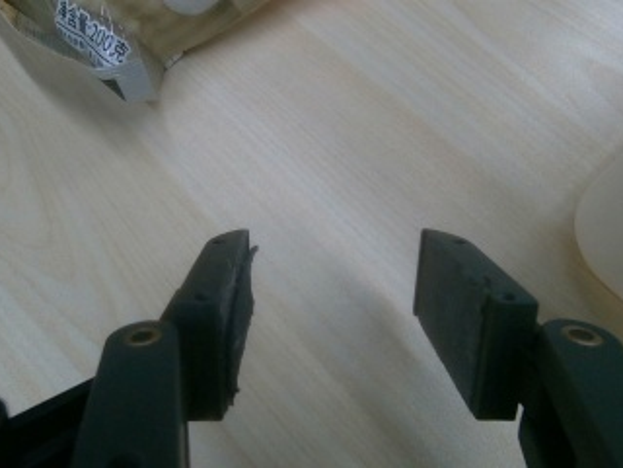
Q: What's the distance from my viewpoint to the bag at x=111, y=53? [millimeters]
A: Looks like 138 mm.
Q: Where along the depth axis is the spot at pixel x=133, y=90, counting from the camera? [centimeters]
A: Approximately 14.6 cm.
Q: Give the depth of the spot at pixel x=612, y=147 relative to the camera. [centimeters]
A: The depth is 15.0 cm.
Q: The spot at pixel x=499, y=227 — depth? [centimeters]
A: I'd say 14.0 cm.
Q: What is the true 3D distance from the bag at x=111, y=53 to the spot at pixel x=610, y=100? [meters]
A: Around 0.177 m, point to point.
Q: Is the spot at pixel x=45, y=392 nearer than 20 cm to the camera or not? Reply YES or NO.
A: YES
